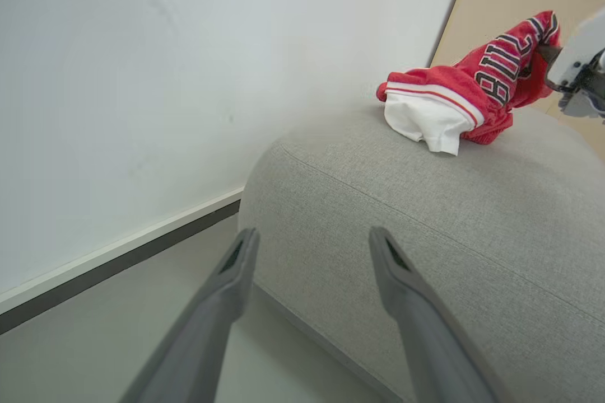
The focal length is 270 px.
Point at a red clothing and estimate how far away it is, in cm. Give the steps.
Pixel: (452, 95)
Edge pixels: (466, 55), (498, 135)
Size in the image = sqrt((498 - 466)^2 + (135 - 55)^2) = 86 px
Physical size: about 12.1 cm
Distance = focal length * physical size / size in the image = 270 * 12.1 / 86 = 38.0 cm
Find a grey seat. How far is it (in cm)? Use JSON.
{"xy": [452, 235], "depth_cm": 27.0}
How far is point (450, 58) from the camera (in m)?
1.237
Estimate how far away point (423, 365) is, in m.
0.065
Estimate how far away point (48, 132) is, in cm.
33.8
